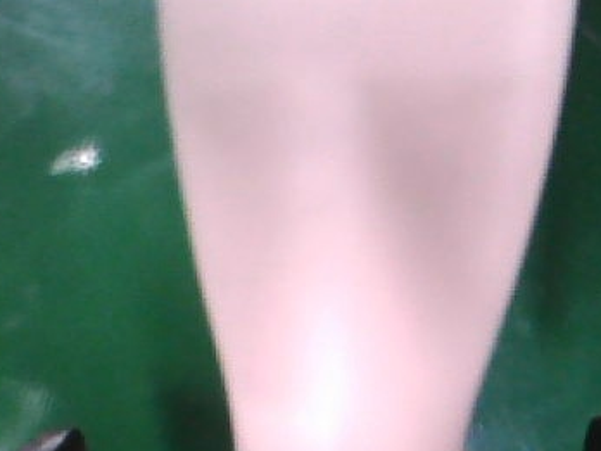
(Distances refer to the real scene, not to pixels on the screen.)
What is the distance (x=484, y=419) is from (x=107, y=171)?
8.1cm

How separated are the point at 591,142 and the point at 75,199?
87 millimetres

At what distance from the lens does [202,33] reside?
0.269ft

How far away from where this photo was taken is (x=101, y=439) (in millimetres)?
162

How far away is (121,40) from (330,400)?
75 millimetres

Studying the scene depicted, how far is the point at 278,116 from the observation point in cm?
8.3

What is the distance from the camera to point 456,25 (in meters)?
0.080

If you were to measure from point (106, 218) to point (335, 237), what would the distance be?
72 millimetres

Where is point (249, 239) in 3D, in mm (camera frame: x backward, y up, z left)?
(-88, -1, 5)

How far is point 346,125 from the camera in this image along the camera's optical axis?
0.273ft

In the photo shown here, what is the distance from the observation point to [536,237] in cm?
14.6

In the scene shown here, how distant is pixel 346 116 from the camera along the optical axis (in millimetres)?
83

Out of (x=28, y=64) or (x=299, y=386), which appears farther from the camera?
(x=28, y=64)

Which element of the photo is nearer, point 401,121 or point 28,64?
point 401,121

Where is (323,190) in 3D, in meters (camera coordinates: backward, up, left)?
(-0.085, 0.003, -0.002)

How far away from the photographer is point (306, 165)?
0.277ft

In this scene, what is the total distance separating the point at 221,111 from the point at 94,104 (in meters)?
0.064

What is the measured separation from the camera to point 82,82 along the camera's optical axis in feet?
0.460

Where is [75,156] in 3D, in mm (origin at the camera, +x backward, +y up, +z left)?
(-145, 11, 37)

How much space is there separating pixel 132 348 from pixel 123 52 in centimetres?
5.3
